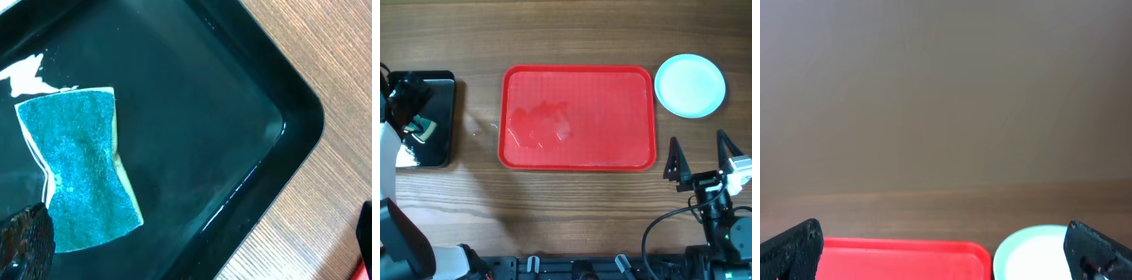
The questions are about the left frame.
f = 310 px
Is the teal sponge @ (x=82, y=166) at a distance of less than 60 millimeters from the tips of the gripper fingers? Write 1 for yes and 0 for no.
0

